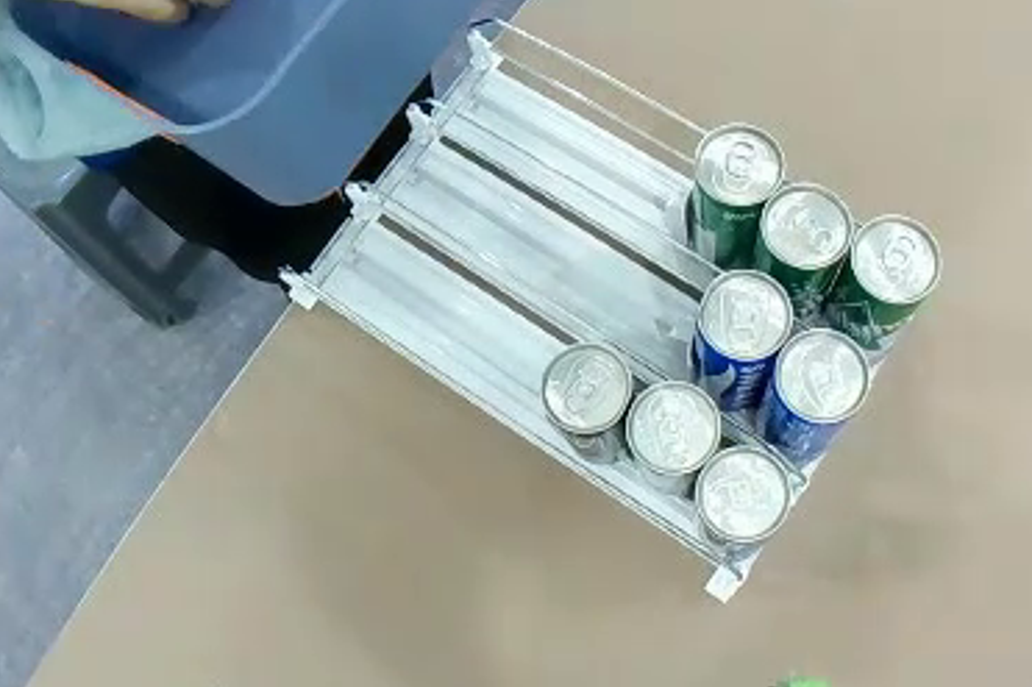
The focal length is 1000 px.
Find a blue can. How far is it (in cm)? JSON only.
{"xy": [816, 399], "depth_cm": 51.1}
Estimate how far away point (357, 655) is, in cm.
66.6
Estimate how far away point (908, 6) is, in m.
0.701
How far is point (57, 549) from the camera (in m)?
1.685
